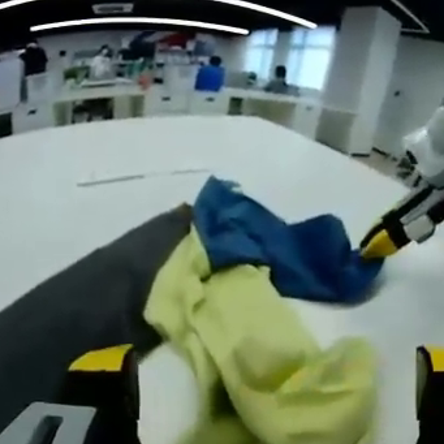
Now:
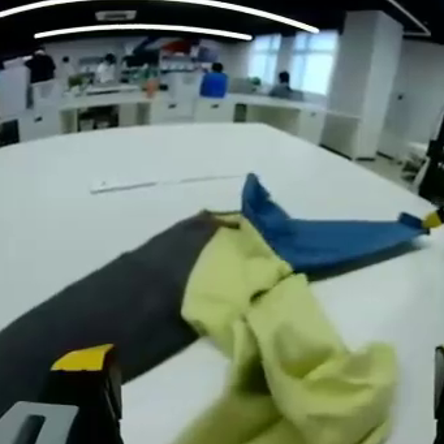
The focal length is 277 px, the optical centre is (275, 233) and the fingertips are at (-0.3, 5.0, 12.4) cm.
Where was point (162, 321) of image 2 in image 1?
[126, 323]
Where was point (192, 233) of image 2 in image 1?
[166, 228]
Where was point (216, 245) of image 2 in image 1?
[187, 240]
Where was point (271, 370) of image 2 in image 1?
[234, 383]
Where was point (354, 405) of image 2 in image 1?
[334, 416]
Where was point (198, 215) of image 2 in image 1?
[177, 209]
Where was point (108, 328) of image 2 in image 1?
[74, 330]
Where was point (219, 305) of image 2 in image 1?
[181, 306]
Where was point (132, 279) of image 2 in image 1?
[100, 276]
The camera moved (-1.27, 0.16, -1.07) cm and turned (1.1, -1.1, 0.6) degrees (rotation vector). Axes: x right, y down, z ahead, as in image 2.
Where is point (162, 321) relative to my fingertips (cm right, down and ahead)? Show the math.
Same point in image 1: (126, 323)
Lens distortion: too large to triangulate
Estimated depth: about 21.7 cm
Right of the camera: about -9.8 cm
Down from the camera: about 7.6 cm
From the fingertips = (right, down, depth) - fingertips = (-9.8, 7.6, 21.7) - (-0.3, 5.0, 12.4) = (-9.5, 2.6, 9.3) cm
Between the fingers? no
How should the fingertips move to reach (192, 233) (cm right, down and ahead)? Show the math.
Same point in image 1: (166, 228)
Lens distortion: too large to triangulate
Estimated depth: about 32.0 cm
Right of the camera: about -10.0 cm
Down from the camera: about 0.0 cm
From the fingertips = (right, down, depth) - fingertips = (-10.0, 0.0, 32.0) - (-0.3, 5.0, 12.4) = (-9.7, -5.0, 19.6) cm
Between the fingers? no
